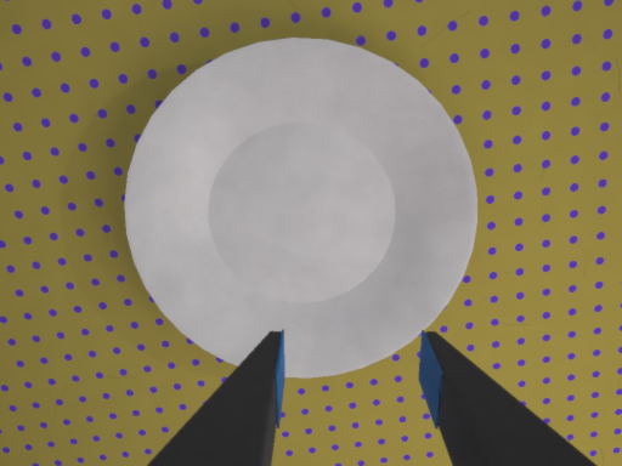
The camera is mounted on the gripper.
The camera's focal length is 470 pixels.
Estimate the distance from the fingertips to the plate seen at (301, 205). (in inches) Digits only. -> 6
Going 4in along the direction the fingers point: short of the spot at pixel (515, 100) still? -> Yes
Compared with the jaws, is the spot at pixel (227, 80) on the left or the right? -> left
